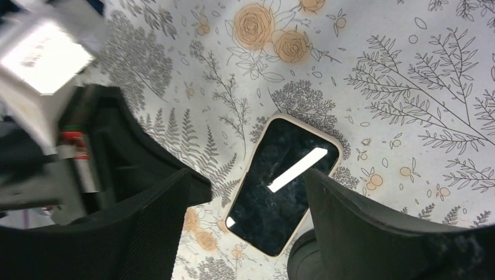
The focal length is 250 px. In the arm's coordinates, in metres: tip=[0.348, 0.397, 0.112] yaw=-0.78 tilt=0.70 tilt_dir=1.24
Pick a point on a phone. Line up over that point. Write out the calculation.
Phone: at (294, 149)
Spot straight below the gripper: (284, 137)
Gap right in the image: about 0.008 m
Gap up in the image: about -0.010 m
Image right, in the arm's axes = (cos(yaw), sin(yaw)) = (cos(-0.78), sin(-0.78)) = (0.711, -0.703)
Image up, in the arm's axes = (-sin(yaw), cos(yaw)) = (0.703, 0.711)
Move = gap right * image right + gap up * image up = 0.008 * (0.711, -0.703) + (-0.010) * (0.703, 0.711) = (-0.001, -0.013) m
Goal = tip + move = (0.348, 0.397) + (-0.001, -0.013) = (0.347, 0.384) m
Distance to move = sqrt((-0.001)^2 + (-0.013)^2) = 0.013 m
Lined up already (within 0.02 m)? 0.013 < 0.02, so yes
